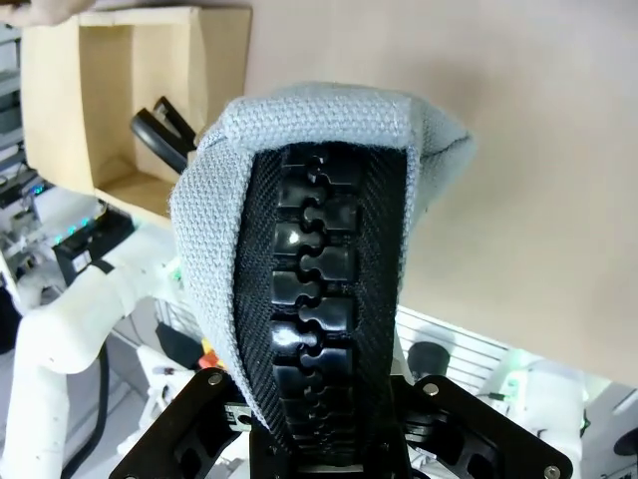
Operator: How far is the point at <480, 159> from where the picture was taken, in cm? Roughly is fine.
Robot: 30 cm.
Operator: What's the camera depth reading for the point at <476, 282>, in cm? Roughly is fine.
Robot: 36 cm.
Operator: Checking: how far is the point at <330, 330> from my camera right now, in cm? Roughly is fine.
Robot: 6 cm.
